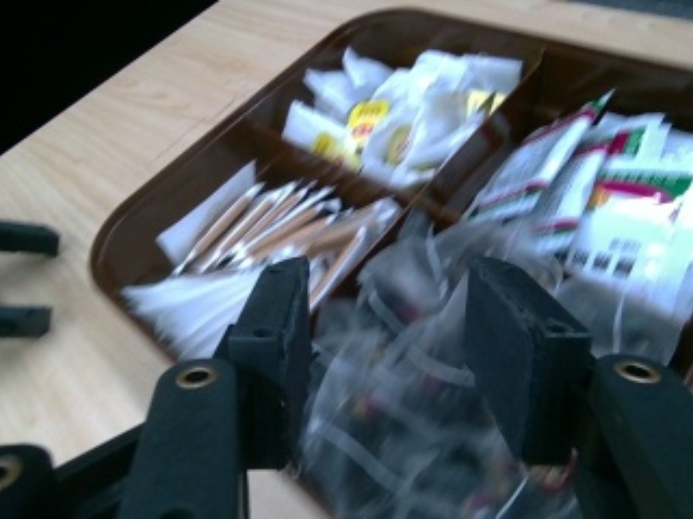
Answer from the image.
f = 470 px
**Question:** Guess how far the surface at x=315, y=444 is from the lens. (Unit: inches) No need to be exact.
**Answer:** 6 in

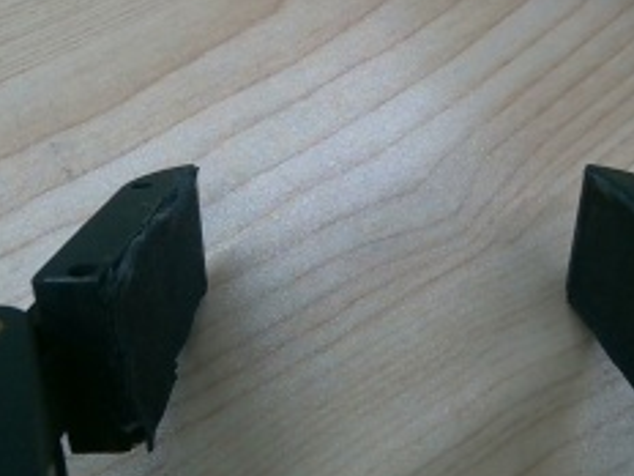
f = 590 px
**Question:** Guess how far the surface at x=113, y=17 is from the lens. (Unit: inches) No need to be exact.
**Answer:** 5 in

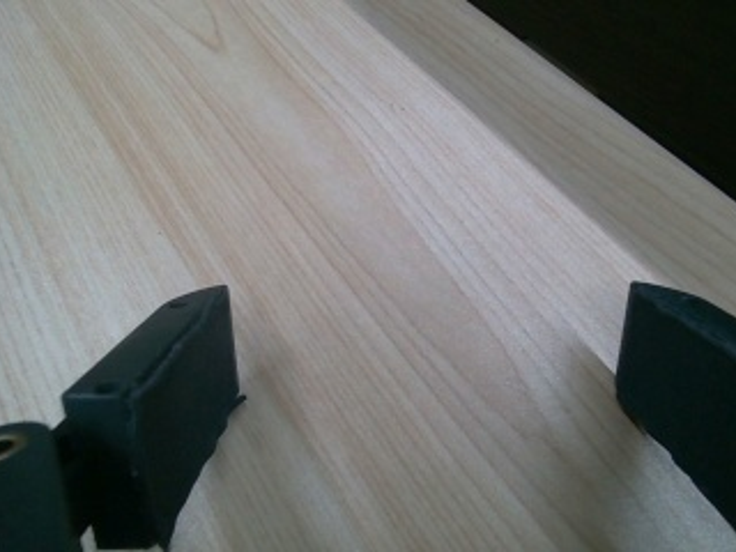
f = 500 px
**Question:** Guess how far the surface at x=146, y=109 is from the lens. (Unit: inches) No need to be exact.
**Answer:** 6 in

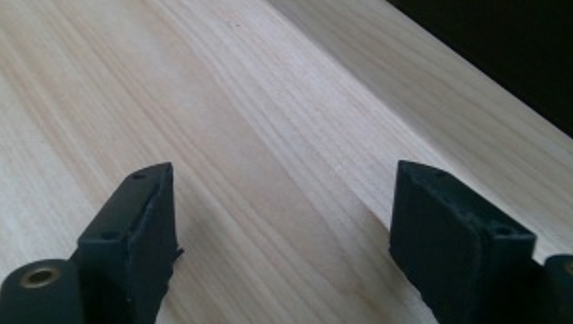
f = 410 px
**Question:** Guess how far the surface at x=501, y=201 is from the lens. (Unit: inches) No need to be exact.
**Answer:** 5 in

